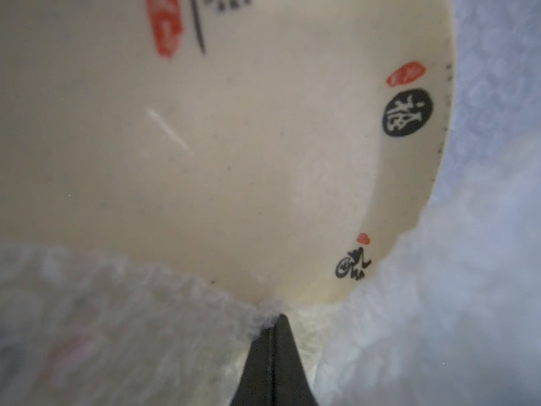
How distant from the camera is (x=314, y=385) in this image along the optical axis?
0.454 ft

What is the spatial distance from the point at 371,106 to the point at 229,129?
0.175ft

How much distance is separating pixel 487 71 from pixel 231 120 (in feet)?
0.423

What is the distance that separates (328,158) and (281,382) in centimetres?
7.1

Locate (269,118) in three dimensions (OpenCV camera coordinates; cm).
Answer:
(0.0, -2.5, 7.2)

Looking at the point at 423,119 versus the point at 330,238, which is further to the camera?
the point at 330,238

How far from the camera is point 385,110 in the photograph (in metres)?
0.087

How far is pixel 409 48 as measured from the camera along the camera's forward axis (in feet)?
0.236

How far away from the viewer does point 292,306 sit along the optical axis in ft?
0.376

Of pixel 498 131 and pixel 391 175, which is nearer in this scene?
pixel 391 175

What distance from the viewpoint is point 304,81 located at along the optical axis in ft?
0.233

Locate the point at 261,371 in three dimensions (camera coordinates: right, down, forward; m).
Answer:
(-0.003, 0.046, 0.066)

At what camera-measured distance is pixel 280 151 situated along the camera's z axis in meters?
0.078

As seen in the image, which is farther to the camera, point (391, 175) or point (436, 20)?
point (391, 175)

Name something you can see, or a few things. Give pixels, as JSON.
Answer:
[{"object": "cream plate", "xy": [184, 157]}, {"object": "bubble wrap", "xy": [483, 280]}]

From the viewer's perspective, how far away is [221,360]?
8.9 cm

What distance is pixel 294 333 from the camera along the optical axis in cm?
11.7

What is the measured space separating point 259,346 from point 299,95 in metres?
0.078
